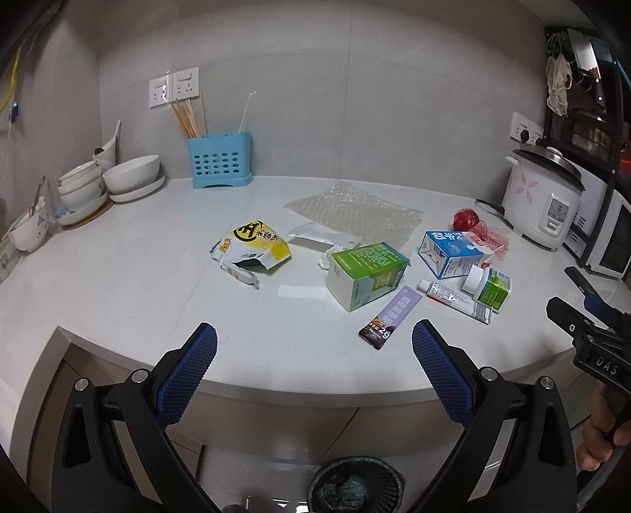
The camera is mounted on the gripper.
range the counter at <118, 276> to the purple sachet at <391, 318> (mm): 370
the purple sachet at <391, 318> camera depth (mm): 240
pixel <163, 85> depth (mm): 439
viewer distance to the counter at <118, 276> (mm): 271
pixel <516, 238> depth value (mm): 439
distance camera to pixel <250, 149> (mm): 571
pixel <342, 111> distance from viewpoint (mm): 509
